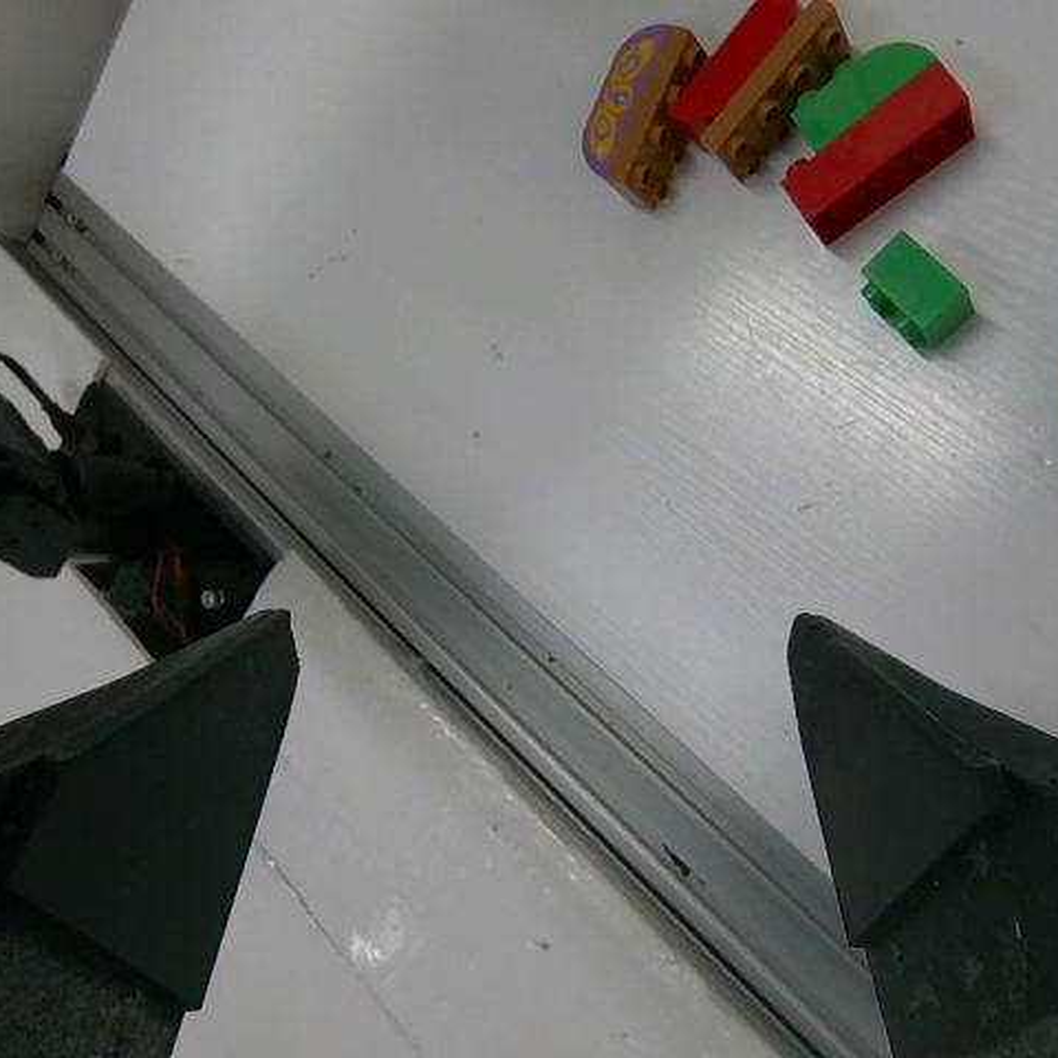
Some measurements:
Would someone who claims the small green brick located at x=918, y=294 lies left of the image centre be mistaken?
yes
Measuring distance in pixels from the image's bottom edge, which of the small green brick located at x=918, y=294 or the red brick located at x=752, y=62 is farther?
the red brick
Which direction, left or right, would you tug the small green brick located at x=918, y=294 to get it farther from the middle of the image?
right
